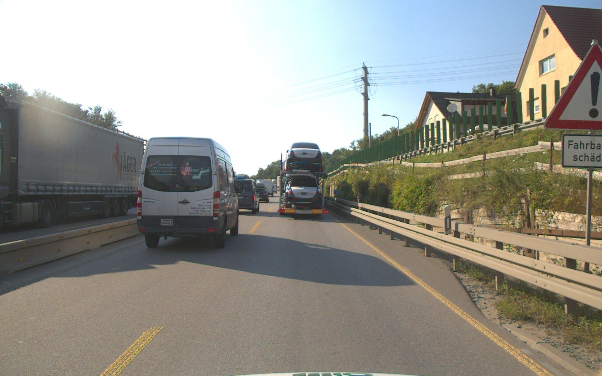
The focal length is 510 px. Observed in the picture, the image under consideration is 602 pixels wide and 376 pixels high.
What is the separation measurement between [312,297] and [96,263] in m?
5.15

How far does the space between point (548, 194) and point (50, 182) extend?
15.9 metres

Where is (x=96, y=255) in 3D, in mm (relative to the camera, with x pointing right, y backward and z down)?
(-4661, -11265, 1495)

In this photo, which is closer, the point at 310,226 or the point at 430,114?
the point at 310,226

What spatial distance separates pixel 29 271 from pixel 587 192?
1023 cm

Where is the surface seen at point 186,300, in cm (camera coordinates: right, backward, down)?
(-161, -683, 149)

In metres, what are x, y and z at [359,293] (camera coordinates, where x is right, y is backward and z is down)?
(0.79, -7.48, 1.53)

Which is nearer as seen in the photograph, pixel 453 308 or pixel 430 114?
pixel 453 308

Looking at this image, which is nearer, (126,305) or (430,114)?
(126,305)

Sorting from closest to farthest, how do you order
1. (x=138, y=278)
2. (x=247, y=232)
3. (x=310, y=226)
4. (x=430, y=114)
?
(x=138, y=278) < (x=247, y=232) < (x=310, y=226) < (x=430, y=114)

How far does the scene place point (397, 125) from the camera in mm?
55423

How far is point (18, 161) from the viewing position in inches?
630

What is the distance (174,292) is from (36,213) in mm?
12061

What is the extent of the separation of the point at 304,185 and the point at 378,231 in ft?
23.3

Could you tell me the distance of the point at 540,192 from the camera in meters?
10.3

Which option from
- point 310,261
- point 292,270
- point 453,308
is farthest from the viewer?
point 310,261

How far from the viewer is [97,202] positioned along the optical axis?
22569mm

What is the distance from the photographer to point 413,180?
62.6 feet

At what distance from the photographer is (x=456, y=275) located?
30.6 feet

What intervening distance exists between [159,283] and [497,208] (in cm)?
790

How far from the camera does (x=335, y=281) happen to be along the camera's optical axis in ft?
27.9

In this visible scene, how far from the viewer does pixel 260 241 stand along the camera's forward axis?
14745mm

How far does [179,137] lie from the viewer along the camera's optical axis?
11274 mm
